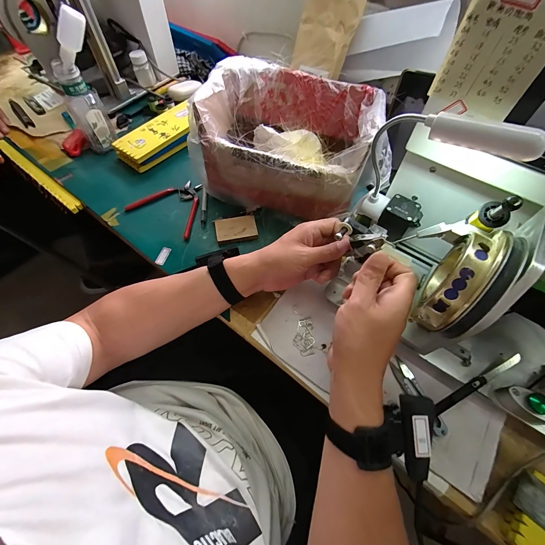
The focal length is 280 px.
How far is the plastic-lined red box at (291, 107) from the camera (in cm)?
48.7
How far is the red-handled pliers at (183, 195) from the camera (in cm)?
52.9
